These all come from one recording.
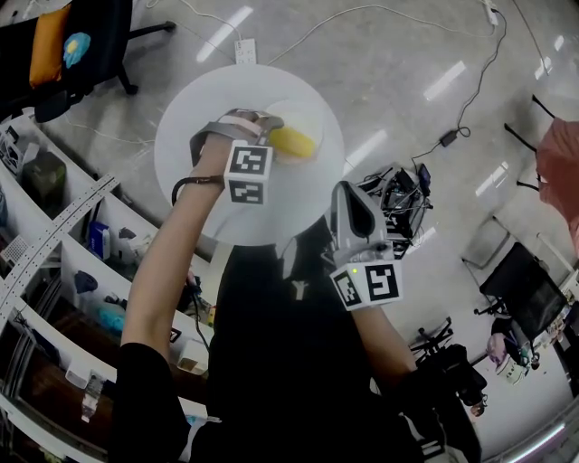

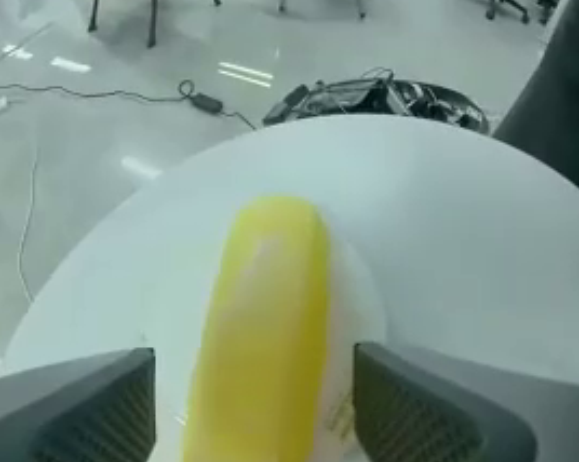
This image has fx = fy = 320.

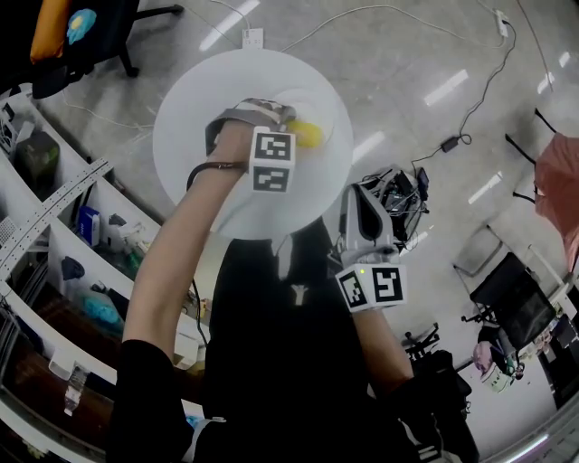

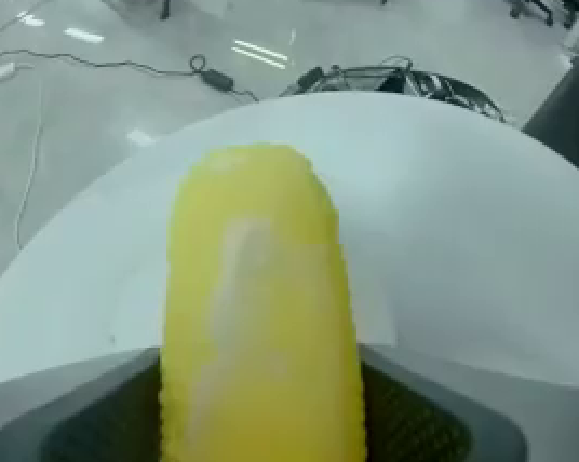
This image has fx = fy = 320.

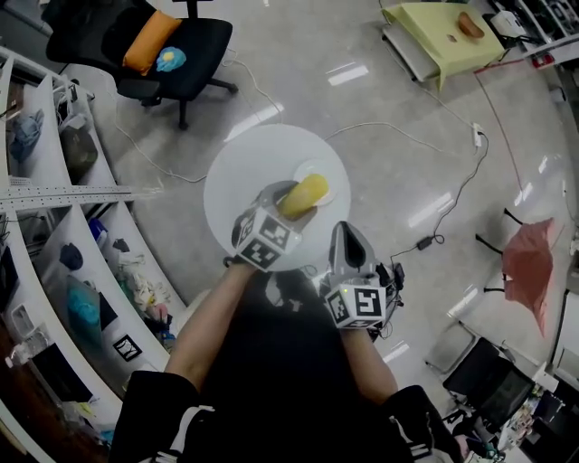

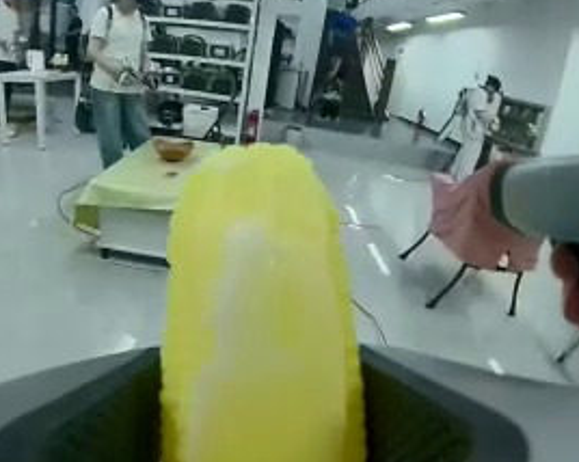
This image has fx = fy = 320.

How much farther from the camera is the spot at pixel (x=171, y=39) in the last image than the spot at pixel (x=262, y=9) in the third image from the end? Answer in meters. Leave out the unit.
1.701
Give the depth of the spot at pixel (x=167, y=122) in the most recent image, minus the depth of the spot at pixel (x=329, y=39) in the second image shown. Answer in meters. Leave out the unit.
2.031
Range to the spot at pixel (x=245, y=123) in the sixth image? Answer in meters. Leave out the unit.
3.679
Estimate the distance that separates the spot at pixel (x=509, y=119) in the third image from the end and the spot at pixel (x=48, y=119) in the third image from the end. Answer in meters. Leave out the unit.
1.857
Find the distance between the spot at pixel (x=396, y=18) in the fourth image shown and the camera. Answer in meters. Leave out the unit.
1.451
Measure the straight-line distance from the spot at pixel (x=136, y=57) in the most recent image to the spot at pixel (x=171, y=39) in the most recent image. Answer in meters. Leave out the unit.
1.659
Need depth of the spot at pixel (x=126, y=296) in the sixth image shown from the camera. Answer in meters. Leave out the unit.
1.347
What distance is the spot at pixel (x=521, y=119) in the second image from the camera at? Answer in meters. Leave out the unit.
0.398
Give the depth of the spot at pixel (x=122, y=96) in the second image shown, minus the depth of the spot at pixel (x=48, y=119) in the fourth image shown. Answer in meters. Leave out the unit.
0.202
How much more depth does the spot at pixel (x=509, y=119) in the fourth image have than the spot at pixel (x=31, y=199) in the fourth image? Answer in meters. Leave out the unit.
0.397
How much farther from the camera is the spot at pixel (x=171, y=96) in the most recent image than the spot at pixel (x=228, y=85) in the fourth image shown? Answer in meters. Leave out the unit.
2.352
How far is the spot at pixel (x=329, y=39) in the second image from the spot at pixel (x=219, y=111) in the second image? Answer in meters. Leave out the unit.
0.740
